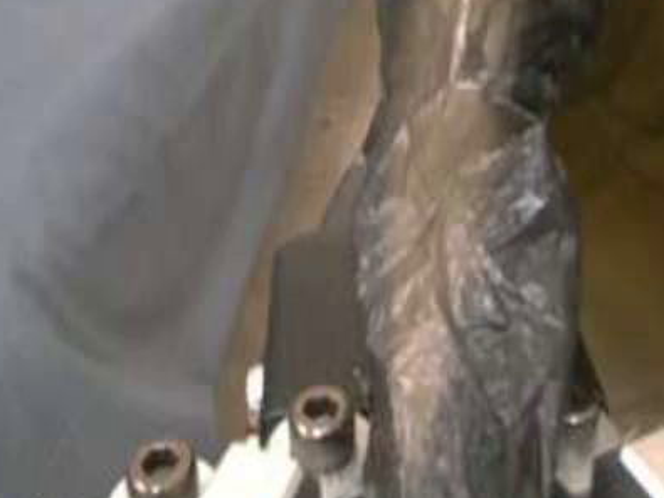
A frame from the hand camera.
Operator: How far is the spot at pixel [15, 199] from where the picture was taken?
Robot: Roughly 434 millimetres
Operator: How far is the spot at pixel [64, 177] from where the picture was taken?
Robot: Roughly 455 millimetres
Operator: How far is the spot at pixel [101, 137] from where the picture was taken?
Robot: Roughly 480 millimetres
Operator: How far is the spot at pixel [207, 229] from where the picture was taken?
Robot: Roughly 579 millimetres
